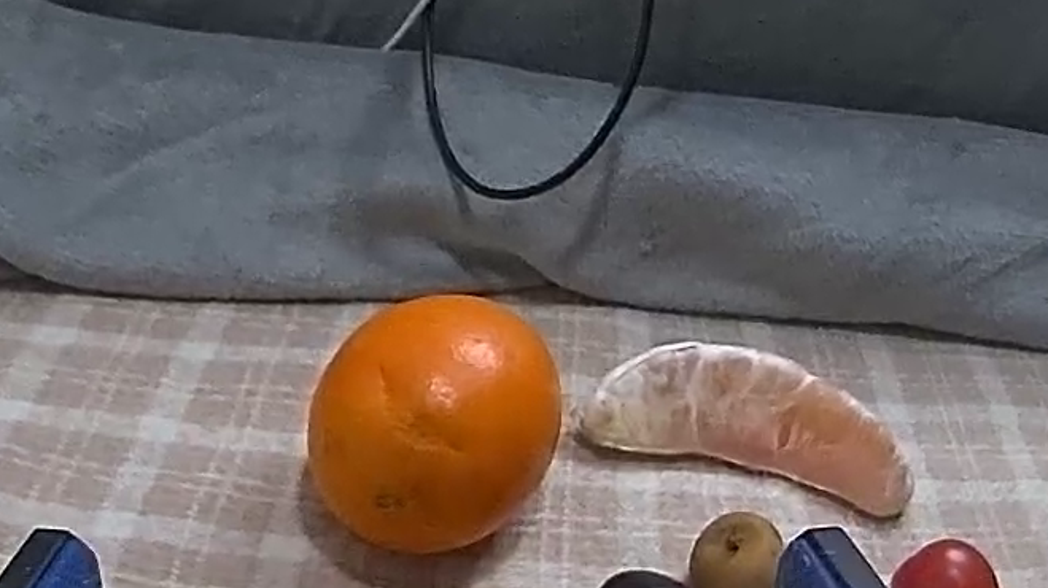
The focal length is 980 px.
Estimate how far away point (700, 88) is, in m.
0.371
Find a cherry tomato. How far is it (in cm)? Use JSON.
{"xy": [948, 584], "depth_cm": 22.8}
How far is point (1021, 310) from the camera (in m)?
0.349
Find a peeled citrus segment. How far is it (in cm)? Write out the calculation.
Position in the image: (737, 406)
Endpoints: (741, 466), (769, 353)
Size in pixels = √((769 − 741)² + (466 − 353)²) = 116 px
Physical size ≈ 3.7 cm
Distance = focal length × physical size ÷ size in pixels = 980 × 3.7 ÷ 116 = 31.3 cm
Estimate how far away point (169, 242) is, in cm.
33.4
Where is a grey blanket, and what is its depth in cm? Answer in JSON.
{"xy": [983, 75], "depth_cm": 35.7}
